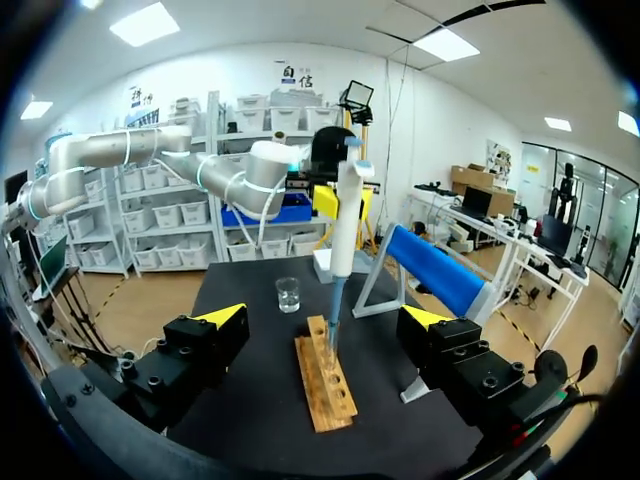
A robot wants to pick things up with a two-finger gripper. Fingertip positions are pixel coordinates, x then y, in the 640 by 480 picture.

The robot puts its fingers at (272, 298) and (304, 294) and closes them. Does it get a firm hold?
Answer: Yes

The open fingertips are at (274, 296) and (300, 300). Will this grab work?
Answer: Yes

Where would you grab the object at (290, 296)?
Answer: [[273, 298], [303, 298]]

